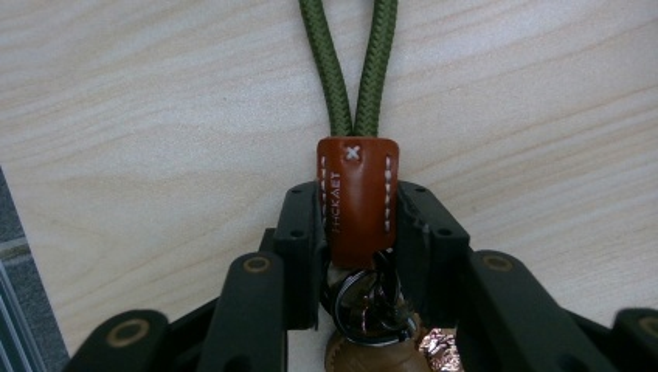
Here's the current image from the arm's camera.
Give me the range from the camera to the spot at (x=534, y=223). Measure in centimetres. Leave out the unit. 11.3
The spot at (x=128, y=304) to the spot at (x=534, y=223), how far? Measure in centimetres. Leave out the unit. 14.3
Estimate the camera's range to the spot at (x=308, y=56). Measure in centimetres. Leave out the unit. 11.3
